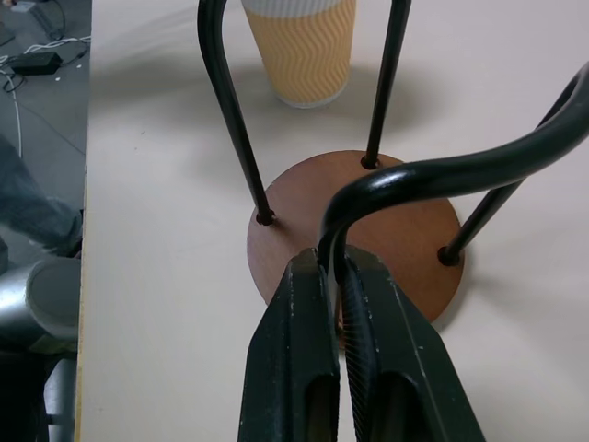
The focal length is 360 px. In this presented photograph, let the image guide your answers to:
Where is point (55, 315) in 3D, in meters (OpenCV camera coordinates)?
(-0.219, 0.084, 0.339)

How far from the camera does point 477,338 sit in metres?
0.156

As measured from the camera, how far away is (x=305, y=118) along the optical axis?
23.8 cm

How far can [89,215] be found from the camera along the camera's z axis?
22.4 centimetres

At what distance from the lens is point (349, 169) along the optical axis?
0.651ft

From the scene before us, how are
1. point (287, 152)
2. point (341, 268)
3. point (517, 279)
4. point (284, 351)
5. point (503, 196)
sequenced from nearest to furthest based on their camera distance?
point (284, 351), point (341, 268), point (503, 196), point (517, 279), point (287, 152)

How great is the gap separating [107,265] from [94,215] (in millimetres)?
40

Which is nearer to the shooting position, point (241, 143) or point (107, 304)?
point (241, 143)

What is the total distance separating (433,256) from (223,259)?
0.344 ft

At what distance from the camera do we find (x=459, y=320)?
16.1 centimetres

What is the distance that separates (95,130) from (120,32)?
12.4 cm

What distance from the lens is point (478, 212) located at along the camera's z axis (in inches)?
5.13

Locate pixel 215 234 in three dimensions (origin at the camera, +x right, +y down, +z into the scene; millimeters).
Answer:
(-41, 5, 203)

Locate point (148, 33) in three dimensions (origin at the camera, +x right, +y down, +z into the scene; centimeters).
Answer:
(-12.6, -17.1, 32.0)

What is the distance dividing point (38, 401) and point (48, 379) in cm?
2.4

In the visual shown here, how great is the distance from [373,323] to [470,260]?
0.129 metres

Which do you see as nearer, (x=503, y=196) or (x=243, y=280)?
(x=503, y=196)

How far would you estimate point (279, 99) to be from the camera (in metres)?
0.251

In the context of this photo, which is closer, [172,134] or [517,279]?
[517,279]

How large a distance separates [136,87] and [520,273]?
28.6 centimetres

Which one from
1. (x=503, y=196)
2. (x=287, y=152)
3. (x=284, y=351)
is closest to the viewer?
(x=284, y=351)

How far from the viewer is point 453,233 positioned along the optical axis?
173 millimetres

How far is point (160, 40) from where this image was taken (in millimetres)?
312
